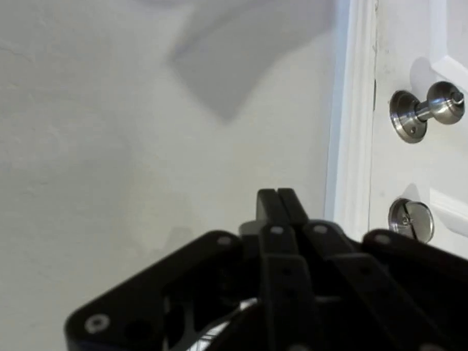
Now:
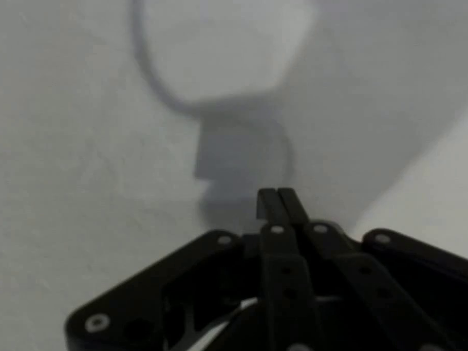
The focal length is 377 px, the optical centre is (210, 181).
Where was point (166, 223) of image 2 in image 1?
[52, 193]
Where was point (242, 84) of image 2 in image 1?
[117, 86]
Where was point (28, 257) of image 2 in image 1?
out of view
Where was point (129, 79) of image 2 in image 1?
[22, 78]
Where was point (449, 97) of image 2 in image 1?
[275, 104]
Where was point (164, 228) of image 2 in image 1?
[50, 197]
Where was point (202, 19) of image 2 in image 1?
[86, 29]
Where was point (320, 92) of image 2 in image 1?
[179, 95]
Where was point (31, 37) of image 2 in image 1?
out of view
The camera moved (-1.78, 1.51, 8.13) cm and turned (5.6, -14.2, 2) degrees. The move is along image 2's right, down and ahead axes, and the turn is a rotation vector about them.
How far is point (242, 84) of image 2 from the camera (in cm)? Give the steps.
Match in image 1: (117, 86)
Lens distortion: small
With the camera's turn undone = (117, 86) rotated by (-5.6, 14.2, -2) degrees = (211, 128)
Parallax in y = 128 − 84 = 44 px
Pixels from centre = 128 − 181 = -53 px
Depth = (focal length × move down − pixels from centre × move ahead) ÷ parallax = (377 × 1.51 − (-53) × 8.13) ÷ 44 = (569.27 − (-430.89)) ÷ 44 = 1000.16 ÷ 44 = 22.7 cm
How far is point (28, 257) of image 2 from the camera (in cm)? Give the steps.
Match in image 1: out of view, so can't triangulate
Estimated depth ≈ 17.1 cm
